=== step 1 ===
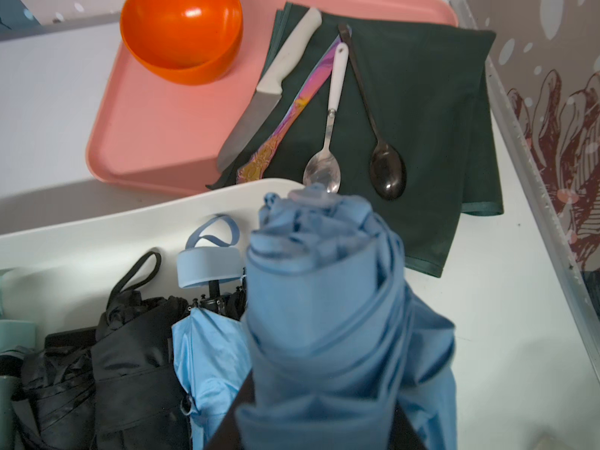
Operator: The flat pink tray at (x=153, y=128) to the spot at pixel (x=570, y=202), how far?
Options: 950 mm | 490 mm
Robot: 490 mm
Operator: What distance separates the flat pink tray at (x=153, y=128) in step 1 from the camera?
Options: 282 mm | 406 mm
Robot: 282 mm
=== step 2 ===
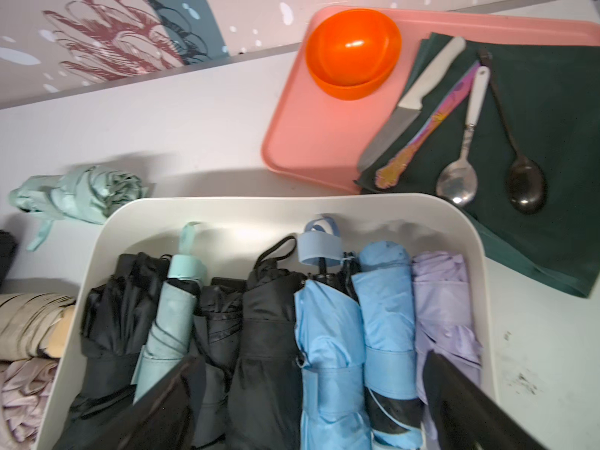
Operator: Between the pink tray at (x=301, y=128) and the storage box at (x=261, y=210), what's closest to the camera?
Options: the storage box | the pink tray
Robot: the storage box
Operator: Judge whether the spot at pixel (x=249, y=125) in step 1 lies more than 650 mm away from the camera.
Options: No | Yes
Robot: No
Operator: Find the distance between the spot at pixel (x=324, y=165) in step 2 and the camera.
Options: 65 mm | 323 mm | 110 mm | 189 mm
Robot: 323 mm
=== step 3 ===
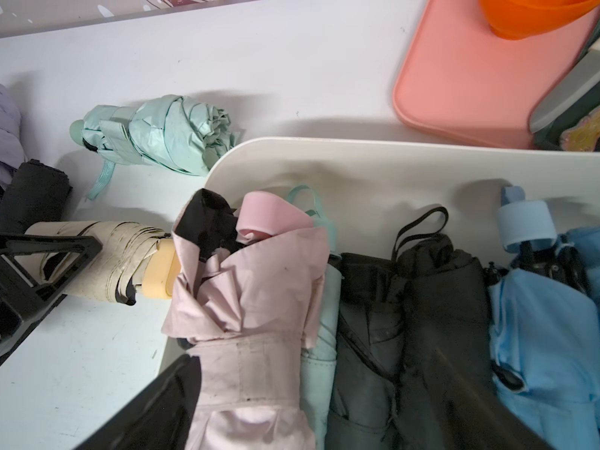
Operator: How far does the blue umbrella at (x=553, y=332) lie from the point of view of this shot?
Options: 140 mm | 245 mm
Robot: 140 mm
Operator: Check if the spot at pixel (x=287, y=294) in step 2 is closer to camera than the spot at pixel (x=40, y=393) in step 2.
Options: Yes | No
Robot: Yes
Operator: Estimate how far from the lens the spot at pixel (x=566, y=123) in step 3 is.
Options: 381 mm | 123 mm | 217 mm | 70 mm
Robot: 217 mm
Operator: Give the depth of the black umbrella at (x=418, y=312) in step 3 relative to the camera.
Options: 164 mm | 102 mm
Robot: 164 mm
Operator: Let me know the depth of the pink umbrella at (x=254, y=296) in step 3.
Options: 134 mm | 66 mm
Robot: 134 mm
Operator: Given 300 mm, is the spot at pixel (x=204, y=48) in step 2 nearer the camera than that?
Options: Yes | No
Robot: No
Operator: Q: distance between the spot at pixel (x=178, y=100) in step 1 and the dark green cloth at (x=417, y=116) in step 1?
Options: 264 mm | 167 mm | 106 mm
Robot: 264 mm
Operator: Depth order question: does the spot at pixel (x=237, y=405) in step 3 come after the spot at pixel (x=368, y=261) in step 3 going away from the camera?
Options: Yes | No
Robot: No
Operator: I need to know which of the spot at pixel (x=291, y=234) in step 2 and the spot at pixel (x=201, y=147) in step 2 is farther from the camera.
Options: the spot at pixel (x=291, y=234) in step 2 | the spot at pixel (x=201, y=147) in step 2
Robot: the spot at pixel (x=201, y=147) in step 2
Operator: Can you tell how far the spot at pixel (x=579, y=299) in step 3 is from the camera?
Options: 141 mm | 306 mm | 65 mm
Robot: 141 mm
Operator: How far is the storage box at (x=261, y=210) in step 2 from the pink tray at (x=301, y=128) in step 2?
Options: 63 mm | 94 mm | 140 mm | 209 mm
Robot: 140 mm
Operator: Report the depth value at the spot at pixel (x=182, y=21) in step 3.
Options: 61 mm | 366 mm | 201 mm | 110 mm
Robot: 366 mm
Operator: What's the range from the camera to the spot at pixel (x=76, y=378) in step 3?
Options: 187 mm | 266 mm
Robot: 266 mm
